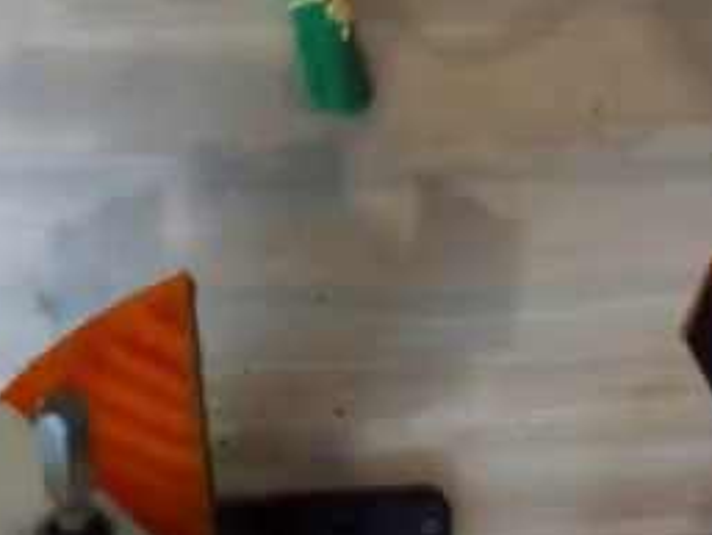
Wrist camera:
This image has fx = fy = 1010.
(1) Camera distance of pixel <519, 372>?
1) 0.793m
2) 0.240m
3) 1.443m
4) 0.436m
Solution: 4
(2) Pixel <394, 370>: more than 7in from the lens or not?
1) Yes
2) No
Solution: 1
